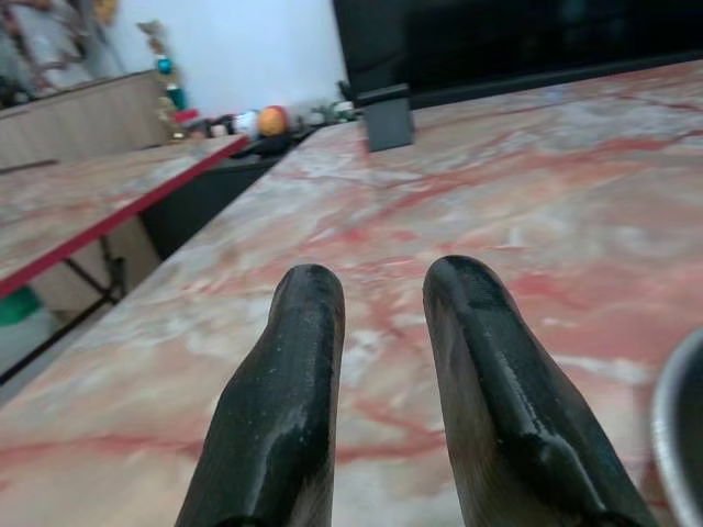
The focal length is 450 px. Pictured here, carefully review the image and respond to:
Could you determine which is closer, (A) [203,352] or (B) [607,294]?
(B) [607,294]

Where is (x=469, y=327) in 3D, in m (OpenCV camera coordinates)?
(0.019, 0.010, 0.073)

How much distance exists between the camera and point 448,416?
8.6 cm

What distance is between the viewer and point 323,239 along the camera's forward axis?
1.332 ft

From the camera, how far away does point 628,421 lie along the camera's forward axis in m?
0.18

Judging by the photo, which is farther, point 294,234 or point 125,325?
point 294,234

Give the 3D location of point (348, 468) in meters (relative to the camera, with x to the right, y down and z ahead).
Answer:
(-0.003, 0.087, 0.193)

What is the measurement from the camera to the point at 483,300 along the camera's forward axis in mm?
81

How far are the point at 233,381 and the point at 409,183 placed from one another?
0.43 m

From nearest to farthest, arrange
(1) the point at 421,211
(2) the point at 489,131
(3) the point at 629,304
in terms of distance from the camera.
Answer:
(3) the point at 629,304 → (1) the point at 421,211 → (2) the point at 489,131

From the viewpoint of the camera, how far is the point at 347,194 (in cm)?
49.9

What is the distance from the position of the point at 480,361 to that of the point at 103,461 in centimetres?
23.8

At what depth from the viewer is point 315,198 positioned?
51.4 cm

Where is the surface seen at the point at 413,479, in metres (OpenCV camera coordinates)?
(0.024, 0.087, 0.181)

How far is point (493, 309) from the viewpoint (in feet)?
0.25

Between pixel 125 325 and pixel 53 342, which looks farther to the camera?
pixel 53 342

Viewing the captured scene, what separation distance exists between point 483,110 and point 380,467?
2.070 feet

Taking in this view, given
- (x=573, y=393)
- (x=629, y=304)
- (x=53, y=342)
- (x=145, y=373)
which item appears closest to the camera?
(x=573, y=393)

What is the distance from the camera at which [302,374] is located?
0.06 meters

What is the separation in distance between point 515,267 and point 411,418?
0.455 feet

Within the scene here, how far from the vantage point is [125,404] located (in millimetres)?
266

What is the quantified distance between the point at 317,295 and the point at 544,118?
589 mm

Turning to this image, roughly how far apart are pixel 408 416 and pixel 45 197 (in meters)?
0.94
